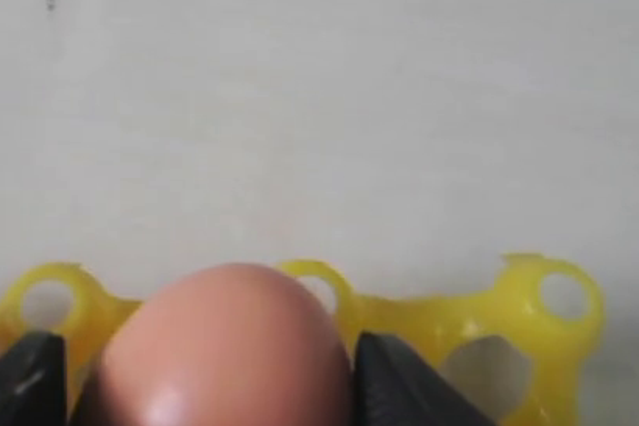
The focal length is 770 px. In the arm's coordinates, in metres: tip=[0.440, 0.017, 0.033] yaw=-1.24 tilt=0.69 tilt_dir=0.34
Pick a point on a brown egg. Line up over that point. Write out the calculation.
Brown egg: at (212, 420)
Spot straight below the gripper: (214, 386)
Gap right in the picture ~ -0.001 m
Gap up in the picture ~ -0.006 m
Picture right, in the arm's axes = (cos(yaw), sin(yaw)) = (cos(-1.24), sin(-1.24)) = (0.325, -0.946)
Picture up, in the arm's axes = (-sin(yaw), cos(yaw)) = (0.946, 0.325)
Move = gap right * picture right + gap up * picture up = -0.001 * (0.325, -0.946) + (-0.006) * (0.946, 0.325) = (-0.006, -0.001) m
Goal = tip + move = (0.440, 0.017) + (-0.006, -0.001) = (0.434, 0.016) m
Length of the move = sqrt((-0.006)**2 + (-0.001)**2) = 0.006 m
Lined up before moving (within 0.02 m)? 0.006 < 0.02, so yes
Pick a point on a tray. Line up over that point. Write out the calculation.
Tray: at (532, 311)
Spot straight below the gripper: (214, 386)
Gap right in the picture ~ 0.068 m
Gap up in the picture ~ 0.020 m
Picture right, in the arm's axes = (cos(yaw), sin(yaw)) = (cos(-1.24), sin(-1.24)) = (0.325, -0.946)
Picture up, in the arm's axes = (-sin(yaw), cos(yaw)) = (0.946, 0.325)
Move = gap right * picture right + gap up * picture up = 0.068 * (0.325, -0.946) + 0.020 * (0.946, 0.325) = (0.041, -0.058) m
Goal = tip + move = (0.440, 0.017) + (0.041, -0.058) = (0.481, -0.041) m
Length of the move = sqrt(0.041**2 + (-0.058)**2) = 0.071 m
Lined up before moving (within 0.02 m)? 0.071 >= 0.02, so no
